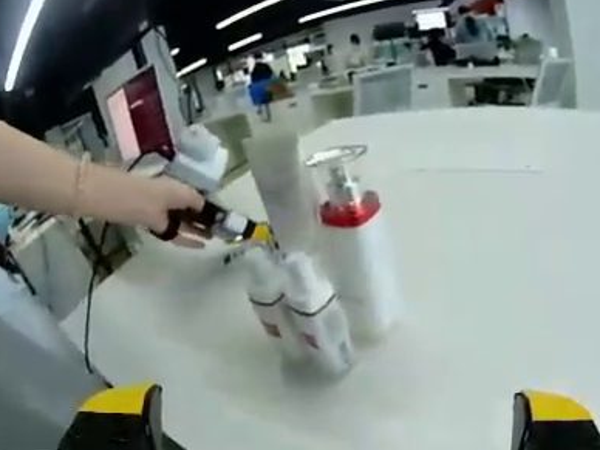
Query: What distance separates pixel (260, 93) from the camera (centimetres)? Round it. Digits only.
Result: 308
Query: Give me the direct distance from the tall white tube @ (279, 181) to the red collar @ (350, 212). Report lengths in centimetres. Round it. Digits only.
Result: 6
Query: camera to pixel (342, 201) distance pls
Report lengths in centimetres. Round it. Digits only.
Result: 22
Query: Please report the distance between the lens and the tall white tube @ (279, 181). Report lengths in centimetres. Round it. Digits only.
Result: 24
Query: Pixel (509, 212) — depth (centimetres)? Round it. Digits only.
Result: 38
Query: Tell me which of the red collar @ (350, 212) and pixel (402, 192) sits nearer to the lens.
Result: red collar @ (350, 212)
